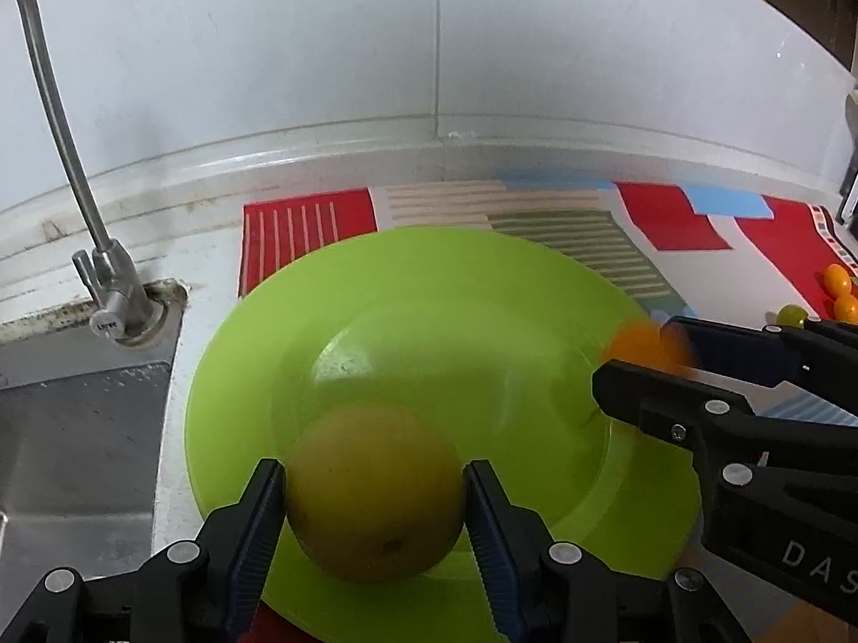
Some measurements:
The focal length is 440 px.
In a camera frame with z pointing forward, is the z-offset from the small yellow fruit seen at 376,493 to the orange seen at 646,345 negative or positive? -> positive
From which side of the photo should a sideways-moving cover start so that the small yellow fruit seen at 376,493 stays visible longer than the orange seen at 646,345, left or right? -> right
In the OpenGL convention, where the camera looks down the negative z axis, which object has the more negative z value, the orange seen at 646,345 or the small yellow fruit seen at 376,493? -> the orange
If paper is unrolled rightward across the image from beyond both, which of the orange seen at 646,345 or the small yellow fruit seen at 376,493 vanishes under it first? -> the small yellow fruit
If the items were listed from top to bottom as they appear in the image, would the orange seen at 646,345 come after the small yellow fruit seen at 376,493? -> no
